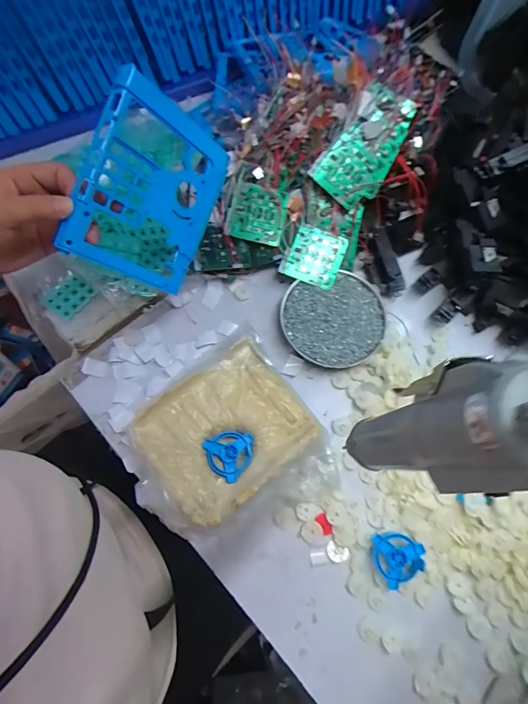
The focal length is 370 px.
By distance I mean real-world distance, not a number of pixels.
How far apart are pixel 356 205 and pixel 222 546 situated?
0.451 metres

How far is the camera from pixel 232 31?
0.568 meters

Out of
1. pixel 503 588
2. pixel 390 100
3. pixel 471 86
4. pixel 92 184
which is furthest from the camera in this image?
pixel 471 86

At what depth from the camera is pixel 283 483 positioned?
1.372 ft

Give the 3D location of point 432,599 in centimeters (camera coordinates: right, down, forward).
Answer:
(18.1, 26.6, 39.9)

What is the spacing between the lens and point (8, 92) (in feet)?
1.644

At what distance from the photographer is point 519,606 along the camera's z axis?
1.300 feet

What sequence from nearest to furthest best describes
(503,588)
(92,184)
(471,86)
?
1. (92,184)
2. (503,588)
3. (471,86)

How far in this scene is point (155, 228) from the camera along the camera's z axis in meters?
0.465

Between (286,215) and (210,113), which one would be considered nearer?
(286,215)

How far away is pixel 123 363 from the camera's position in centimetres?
47.7

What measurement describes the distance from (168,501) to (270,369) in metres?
0.185

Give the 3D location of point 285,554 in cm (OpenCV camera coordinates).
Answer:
(2.4, 22.5, 41.3)

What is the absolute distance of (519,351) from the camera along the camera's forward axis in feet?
1.605

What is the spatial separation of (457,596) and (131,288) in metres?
0.519

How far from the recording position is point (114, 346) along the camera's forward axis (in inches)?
19.07

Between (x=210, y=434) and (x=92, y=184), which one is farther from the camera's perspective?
(x=210, y=434)

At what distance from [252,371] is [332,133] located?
33.0 centimetres

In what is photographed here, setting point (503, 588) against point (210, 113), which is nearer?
point (503, 588)

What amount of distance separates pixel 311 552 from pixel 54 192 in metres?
0.436

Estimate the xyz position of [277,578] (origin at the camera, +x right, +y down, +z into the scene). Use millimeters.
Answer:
(15, 248, 407)

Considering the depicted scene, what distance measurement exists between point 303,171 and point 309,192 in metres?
0.028

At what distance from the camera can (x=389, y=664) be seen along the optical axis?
1.246 feet
